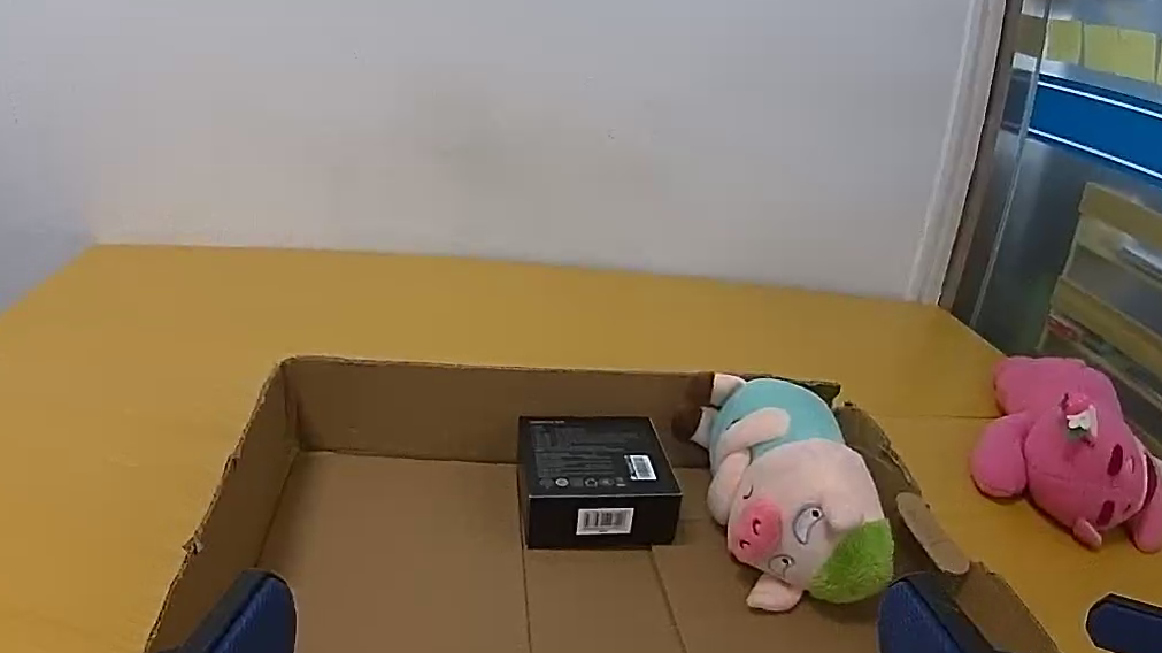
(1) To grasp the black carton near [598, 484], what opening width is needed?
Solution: 10.3 cm.
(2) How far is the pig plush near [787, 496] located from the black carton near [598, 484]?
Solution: 12.0 cm.
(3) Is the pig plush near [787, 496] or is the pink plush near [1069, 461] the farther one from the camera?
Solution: The pink plush.
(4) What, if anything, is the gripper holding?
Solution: Nothing that can be seen
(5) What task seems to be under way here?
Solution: A robot seems to be moving items into or out of an open container.
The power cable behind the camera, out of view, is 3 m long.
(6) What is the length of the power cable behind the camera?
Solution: 3 m
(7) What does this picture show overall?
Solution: A cardboard tray on a yellow table holds a black box and a plush pig, with a pink plush toy lying on the table to the right and gripper fingers at the bottom edge.
